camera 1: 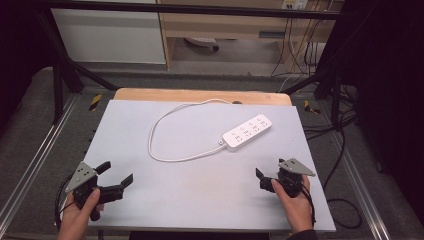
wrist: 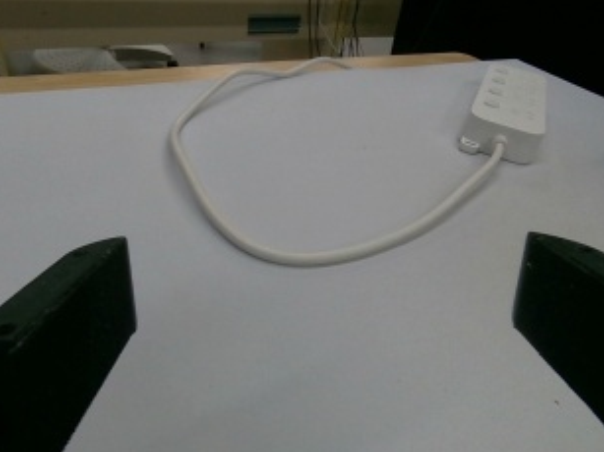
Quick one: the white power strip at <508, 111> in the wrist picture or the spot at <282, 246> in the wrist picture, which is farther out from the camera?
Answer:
The white power strip at <508, 111> in the wrist picture.
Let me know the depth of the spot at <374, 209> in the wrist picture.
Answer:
About 31.3 cm.
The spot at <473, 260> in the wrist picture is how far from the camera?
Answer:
About 28.5 cm.
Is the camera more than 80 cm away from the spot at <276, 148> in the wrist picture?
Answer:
No.
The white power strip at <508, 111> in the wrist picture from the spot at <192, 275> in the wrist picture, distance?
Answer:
About 34.4 cm.
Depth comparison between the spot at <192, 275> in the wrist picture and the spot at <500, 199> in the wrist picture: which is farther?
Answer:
The spot at <500, 199> in the wrist picture.
